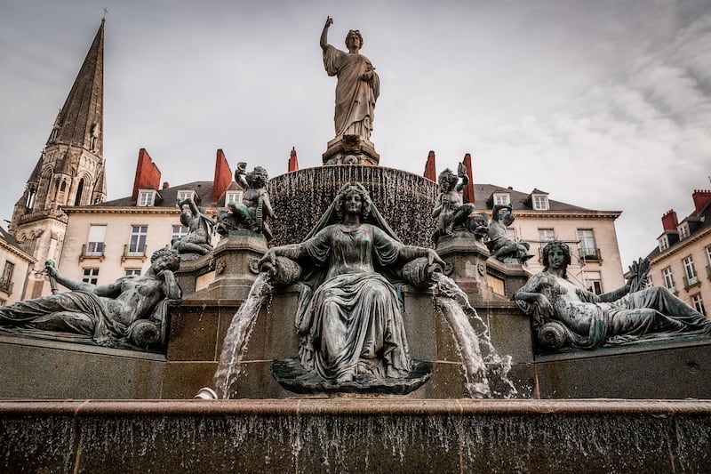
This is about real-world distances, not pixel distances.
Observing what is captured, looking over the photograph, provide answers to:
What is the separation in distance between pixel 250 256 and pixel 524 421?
529 centimetres

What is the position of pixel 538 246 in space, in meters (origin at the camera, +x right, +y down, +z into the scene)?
(13.46, 0.72, 38.94)

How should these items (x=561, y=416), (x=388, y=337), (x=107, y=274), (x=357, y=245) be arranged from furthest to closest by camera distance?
(x=107, y=274)
(x=357, y=245)
(x=388, y=337)
(x=561, y=416)

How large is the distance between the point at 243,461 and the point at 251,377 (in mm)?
2949

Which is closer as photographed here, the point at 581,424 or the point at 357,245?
the point at 581,424

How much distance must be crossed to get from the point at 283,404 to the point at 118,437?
1.22 meters

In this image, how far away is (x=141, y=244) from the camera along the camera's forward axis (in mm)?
39844

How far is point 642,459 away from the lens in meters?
3.84

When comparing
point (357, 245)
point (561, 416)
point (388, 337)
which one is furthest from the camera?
point (357, 245)

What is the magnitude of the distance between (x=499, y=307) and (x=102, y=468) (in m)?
5.31

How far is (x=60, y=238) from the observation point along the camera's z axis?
3088 inches

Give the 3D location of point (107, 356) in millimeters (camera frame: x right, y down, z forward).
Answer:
(-3148, 1509, 6695)

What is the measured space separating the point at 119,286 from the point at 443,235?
16.7ft

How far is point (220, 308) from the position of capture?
23.7ft

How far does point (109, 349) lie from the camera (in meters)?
6.78

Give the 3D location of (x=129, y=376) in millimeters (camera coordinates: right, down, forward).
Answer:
(-2874, 1773, 6715)

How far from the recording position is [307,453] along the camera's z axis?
386cm

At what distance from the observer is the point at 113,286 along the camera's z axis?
25.0ft

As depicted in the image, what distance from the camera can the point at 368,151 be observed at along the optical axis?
45.3ft

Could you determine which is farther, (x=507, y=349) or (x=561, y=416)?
(x=507, y=349)

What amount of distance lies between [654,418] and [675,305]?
344cm

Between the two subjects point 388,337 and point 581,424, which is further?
point 388,337

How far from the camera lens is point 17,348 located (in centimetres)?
625
